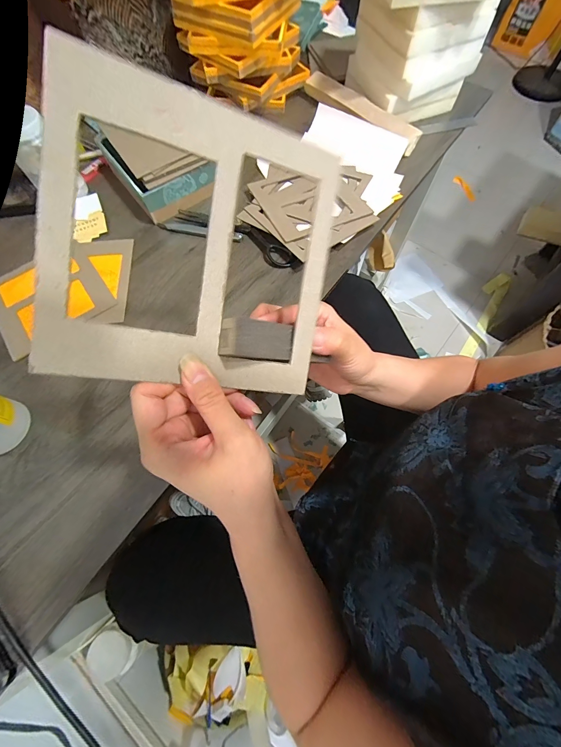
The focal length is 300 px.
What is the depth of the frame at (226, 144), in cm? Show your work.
Edge pixels: (53, 28), (53, 375)
Actual size ≈ 21.7 cm
Size in pixels = 375 − 28 = 347 px
Distance = focal length × actual size / size in pixels = 300 × 21.7 / 347 = 18.8 cm
